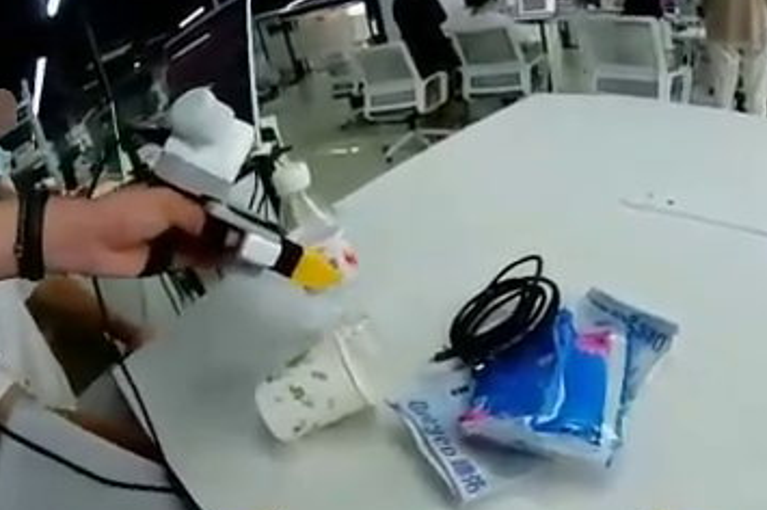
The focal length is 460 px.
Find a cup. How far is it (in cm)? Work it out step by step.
Position in the image: (320, 387)
Edge pixels: (307, 353), (339, 419)
Apparent span = sqrt((339 - 307)^2 + (419 - 353)^2) = 73 px
Real span ≈ 5.5 cm
Distance = focal length * real span / apparent span = 460 * 5.5 / 73 = 34.7 cm
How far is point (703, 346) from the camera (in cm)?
33.9
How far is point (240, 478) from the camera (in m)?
0.325
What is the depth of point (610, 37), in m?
2.183
